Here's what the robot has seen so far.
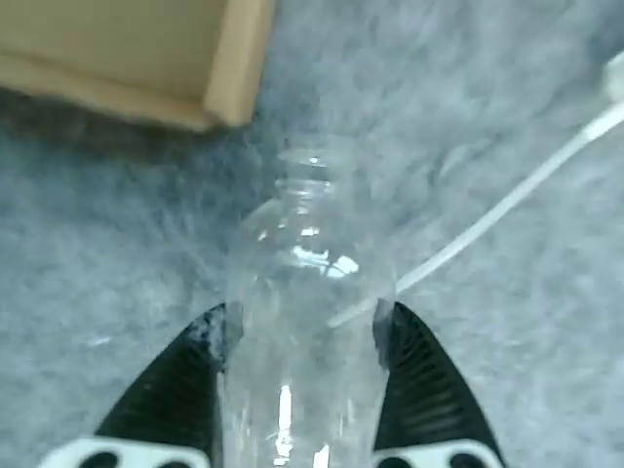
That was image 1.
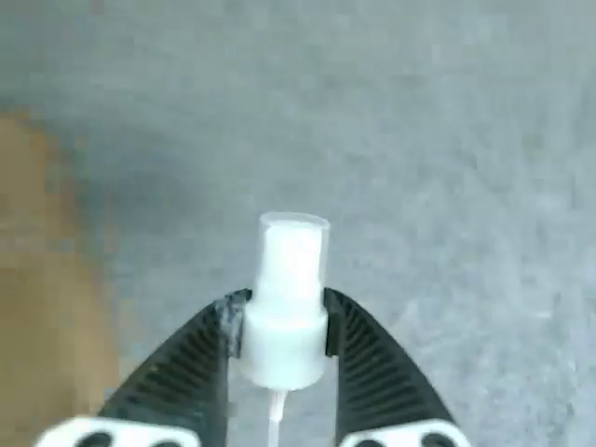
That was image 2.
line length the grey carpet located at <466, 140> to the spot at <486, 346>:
11.2 cm
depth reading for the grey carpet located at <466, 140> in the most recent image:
22.6 cm
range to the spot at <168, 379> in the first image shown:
9.2 cm
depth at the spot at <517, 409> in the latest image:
22.9 cm
